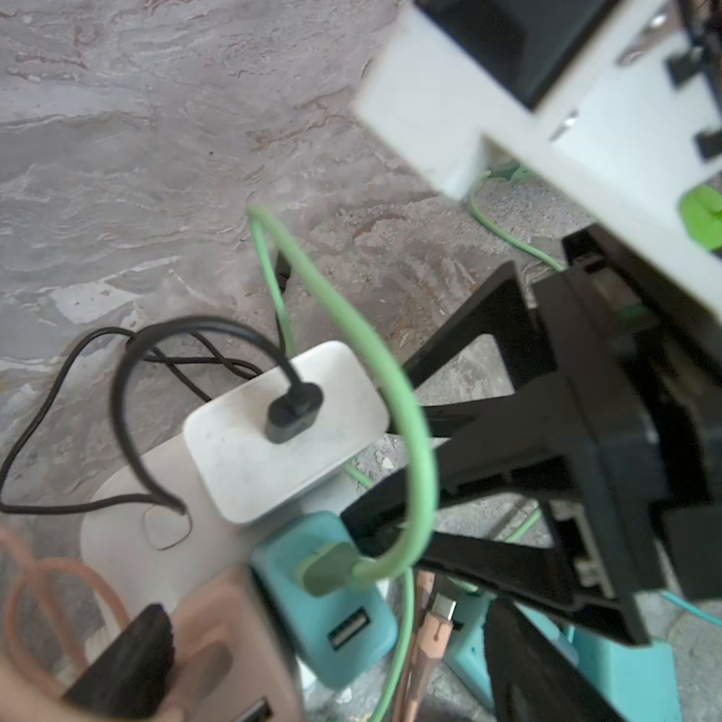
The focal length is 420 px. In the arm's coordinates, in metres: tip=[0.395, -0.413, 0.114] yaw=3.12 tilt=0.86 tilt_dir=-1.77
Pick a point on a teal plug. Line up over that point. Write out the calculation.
Teal plug: at (341, 626)
Where the gripper would land: (307, 610)
Offset right in the image ~ 0.010 m
Offset up in the image ~ -0.004 m
Image right, in the arm's axes = (cos(yaw), sin(yaw)) = (cos(3.12), sin(3.12)) = (-1.000, 0.022)
Image up, in the arm's axes = (-sin(yaw), cos(yaw)) = (-0.022, -1.000)
Move = offset right * image right + offset up * image up = 0.010 * (-1.000, 0.022) + (-0.004) * (-0.022, -1.000) = (-0.010, 0.004) m
Target = tip + move = (0.395, -0.413) + (-0.010, 0.004) = (0.385, -0.409) m
Length of the move = sqrt((-0.010)**2 + 0.004**2) = 0.011 m
Lined up before moving (within 0.02 m)? 0.011 < 0.02, so yes
